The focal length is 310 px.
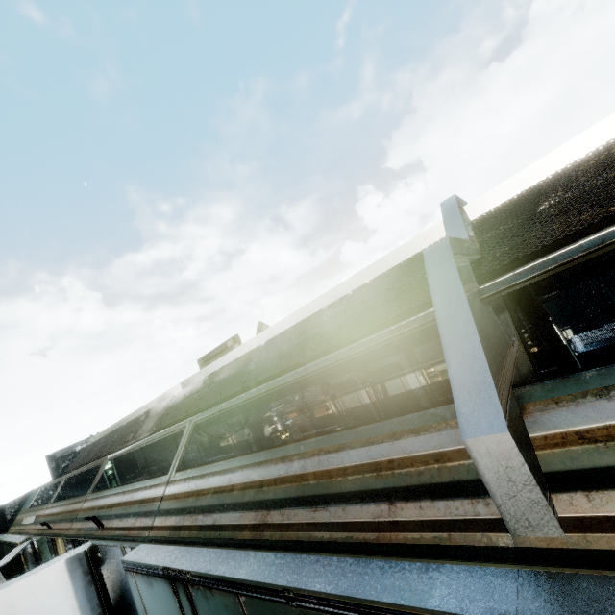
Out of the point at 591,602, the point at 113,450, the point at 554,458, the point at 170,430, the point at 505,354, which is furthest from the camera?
the point at 113,450

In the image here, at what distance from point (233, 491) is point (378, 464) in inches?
59.1

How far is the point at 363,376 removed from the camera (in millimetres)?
10609

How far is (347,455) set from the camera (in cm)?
197

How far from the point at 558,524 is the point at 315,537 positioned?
1255 mm

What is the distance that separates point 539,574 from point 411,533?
525 millimetres

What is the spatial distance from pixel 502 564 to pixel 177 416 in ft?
21.0

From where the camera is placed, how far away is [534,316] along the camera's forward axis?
5.81 meters

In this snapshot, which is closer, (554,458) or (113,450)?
(554,458)

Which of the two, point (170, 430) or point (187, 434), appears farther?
point (170, 430)

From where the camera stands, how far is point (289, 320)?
214 inches

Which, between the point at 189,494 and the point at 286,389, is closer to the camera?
the point at 189,494

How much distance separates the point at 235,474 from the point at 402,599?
6.10 feet

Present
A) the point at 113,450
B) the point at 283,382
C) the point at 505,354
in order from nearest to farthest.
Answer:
the point at 505,354 < the point at 283,382 < the point at 113,450

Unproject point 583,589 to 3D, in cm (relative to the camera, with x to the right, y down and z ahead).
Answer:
(86, 87, 95)

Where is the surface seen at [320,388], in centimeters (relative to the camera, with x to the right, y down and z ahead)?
(50, 316, 1197)

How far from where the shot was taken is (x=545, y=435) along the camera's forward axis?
1.29 m

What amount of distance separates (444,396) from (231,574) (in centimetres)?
893

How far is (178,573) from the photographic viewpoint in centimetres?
232

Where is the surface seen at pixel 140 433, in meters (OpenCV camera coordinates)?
(-4.11, 3.12, 7.59)

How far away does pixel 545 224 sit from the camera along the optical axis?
8.48 ft

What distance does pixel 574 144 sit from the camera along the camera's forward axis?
2984 mm

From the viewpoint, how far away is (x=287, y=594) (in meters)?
1.58
